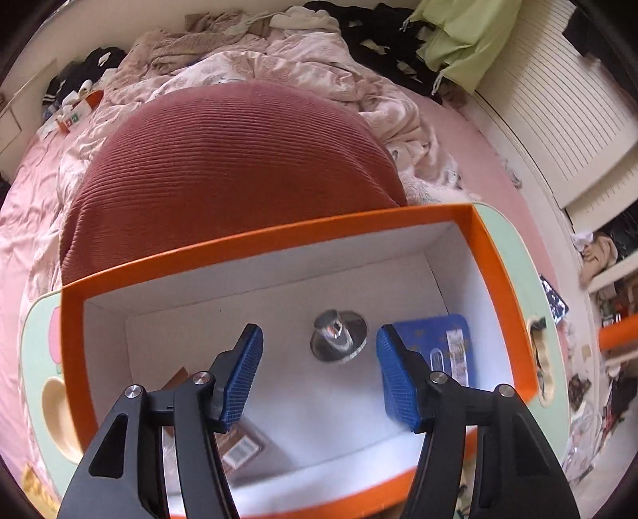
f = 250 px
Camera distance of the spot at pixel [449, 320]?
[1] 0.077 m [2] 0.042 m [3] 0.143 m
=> 3
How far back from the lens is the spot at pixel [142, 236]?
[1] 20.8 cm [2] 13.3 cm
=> 2
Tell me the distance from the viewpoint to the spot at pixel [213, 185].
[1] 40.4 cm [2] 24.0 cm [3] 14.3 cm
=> 3
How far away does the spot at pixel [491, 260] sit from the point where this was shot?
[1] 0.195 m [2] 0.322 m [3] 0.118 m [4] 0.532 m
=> 3
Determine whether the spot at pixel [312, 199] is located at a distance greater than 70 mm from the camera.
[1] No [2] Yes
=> 2
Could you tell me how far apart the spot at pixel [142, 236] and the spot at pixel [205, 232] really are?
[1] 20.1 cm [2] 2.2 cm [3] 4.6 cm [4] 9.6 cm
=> 3
